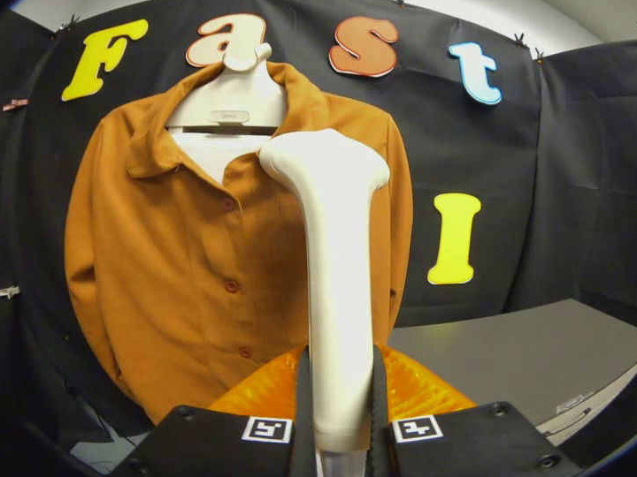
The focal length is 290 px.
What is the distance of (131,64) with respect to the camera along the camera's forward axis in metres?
0.552

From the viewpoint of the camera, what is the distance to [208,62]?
0.592 m

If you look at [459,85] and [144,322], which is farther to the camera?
[459,85]

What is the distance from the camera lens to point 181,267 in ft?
0.974

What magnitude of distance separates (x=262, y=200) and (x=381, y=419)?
25.9 cm

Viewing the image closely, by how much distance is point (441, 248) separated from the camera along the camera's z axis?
0.772 meters

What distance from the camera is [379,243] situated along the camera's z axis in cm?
30.9

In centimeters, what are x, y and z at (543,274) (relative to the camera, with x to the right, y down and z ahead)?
(76.1, 15.6, 76.5)

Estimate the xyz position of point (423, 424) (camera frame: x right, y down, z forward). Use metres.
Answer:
(0.029, 0.064, 0.064)

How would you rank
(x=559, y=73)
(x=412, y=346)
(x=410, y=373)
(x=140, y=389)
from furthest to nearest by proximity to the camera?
(x=559, y=73) → (x=412, y=346) → (x=140, y=389) → (x=410, y=373)

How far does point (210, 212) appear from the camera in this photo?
0.289m

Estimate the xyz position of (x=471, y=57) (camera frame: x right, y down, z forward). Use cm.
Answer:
(47.6, -66.5, 65.4)

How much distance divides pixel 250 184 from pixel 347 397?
24.5cm

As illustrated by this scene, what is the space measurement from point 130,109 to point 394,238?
0.379 meters

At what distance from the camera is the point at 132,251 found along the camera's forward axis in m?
0.282

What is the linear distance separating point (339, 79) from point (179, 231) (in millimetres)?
626

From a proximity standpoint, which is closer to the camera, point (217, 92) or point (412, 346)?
point (217, 92)

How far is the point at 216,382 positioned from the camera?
0.310 metres

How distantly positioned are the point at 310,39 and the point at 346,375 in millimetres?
873

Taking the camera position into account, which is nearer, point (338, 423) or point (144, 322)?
point (338, 423)

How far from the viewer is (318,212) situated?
129 millimetres

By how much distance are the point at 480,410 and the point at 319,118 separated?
316mm

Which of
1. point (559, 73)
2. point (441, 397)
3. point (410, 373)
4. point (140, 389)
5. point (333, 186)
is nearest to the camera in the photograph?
point (441, 397)
